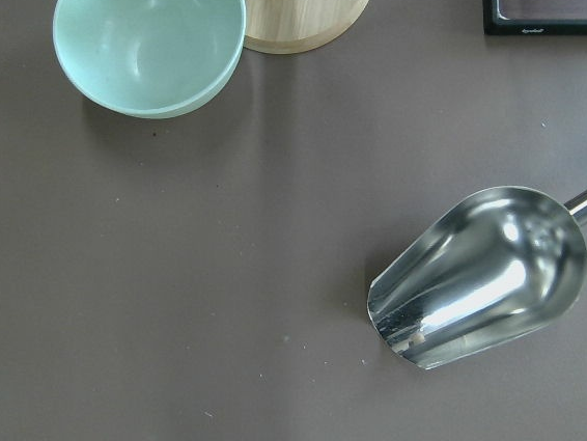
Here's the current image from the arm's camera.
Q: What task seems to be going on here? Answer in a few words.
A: Possibly scooping or tabletop object handling
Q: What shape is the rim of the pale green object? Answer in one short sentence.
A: Its rim is rounded.
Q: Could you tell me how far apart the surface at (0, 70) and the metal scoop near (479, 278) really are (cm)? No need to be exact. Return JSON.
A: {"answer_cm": 41}
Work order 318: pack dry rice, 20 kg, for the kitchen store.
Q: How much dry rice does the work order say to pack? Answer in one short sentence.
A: The work order says to pack 20 kg of dry rice.
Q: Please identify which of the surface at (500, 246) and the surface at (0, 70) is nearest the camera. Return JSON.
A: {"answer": "surface at (500, 246)"}
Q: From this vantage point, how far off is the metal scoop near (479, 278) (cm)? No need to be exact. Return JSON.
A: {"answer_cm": 32}
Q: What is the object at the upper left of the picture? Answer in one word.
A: Bowl
